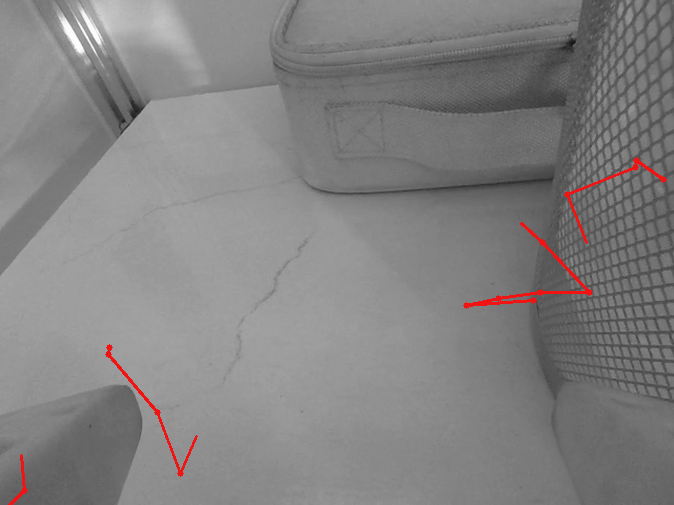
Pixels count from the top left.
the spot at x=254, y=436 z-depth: 16.7 cm
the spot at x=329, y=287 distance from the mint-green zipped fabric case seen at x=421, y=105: 10.5 cm
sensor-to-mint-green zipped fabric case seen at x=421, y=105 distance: 21.1 cm
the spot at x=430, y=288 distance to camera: 20.3 cm
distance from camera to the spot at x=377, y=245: 23.0 cm
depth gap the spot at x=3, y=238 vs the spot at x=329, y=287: 11.3 cm
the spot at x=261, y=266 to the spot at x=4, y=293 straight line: 16.9 cm
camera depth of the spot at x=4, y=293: 25.7 cm
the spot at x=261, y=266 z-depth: 23.4 cm
